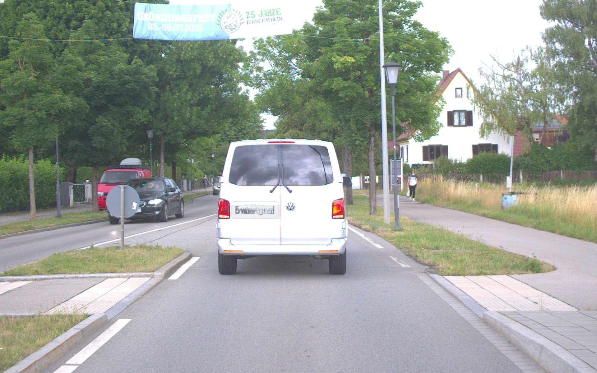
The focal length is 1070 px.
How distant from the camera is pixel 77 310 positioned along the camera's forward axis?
1140 cm

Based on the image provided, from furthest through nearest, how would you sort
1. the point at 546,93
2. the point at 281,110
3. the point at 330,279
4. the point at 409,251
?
the point at 546,93 → the point at 281,110 → the point at 409,251 → the point at 330,279

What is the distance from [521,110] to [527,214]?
45.8m

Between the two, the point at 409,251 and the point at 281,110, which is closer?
the point at 409,251

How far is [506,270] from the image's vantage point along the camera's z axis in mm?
15526

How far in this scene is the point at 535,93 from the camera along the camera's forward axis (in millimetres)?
79391

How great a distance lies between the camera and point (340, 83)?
33174 millimetres

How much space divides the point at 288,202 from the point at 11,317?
489cm

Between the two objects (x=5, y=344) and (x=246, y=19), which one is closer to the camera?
(x=5, y=344)

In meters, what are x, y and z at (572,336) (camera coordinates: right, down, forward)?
(2.32, 1.29, 8.95)

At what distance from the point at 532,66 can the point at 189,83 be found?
105 ft

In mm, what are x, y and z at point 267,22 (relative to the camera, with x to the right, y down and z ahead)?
(-814, -4441, 29708)

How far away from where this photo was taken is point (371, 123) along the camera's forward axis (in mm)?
34230

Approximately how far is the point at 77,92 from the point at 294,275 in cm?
2047

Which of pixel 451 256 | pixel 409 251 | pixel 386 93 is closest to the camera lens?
pixel 451 256

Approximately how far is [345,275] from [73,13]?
4265 cm

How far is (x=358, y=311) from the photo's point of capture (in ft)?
38.3

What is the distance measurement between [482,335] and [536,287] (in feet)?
12.4

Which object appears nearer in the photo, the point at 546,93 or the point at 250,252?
the point at 250,252

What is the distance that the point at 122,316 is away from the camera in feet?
37.0

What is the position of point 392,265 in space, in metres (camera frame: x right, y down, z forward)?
(1.54, 1.32, 17.11)

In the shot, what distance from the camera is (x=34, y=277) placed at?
49.1 feet

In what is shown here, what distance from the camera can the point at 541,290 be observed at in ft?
43.6
